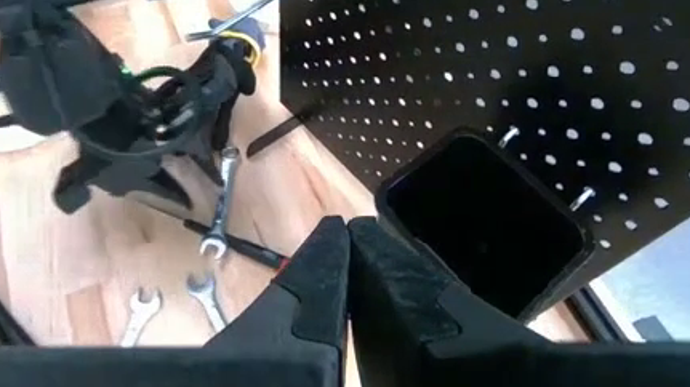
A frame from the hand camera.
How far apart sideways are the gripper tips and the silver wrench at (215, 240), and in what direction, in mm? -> The horizontal offset in the image from the tool tip to the silver wrench at (215, 240) is 91 millimeters left.
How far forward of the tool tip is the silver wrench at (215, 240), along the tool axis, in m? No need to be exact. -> The forward offset of the silver wrench at (215, 240) from the gripper's fingertips along the gripper's pointing direction is 0.32 meters.
